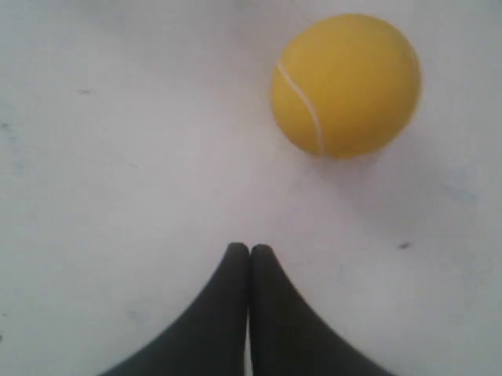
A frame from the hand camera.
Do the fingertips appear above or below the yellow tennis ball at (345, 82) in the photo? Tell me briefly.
In the photo, the fingertips are below the yellow tennis ball at (345, 82).

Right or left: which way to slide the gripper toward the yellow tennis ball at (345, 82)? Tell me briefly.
From what I can see, right.

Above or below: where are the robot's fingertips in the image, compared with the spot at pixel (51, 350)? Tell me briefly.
In the image, the robot's fingertips are above the spot at pixel (51, 350).

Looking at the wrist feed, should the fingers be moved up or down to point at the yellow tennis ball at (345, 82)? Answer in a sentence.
Head up to aim at the yellow tennis ball at (345, 82).

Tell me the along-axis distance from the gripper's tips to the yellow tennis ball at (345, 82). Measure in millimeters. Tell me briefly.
Roughly 35 mm ahead of the tips.

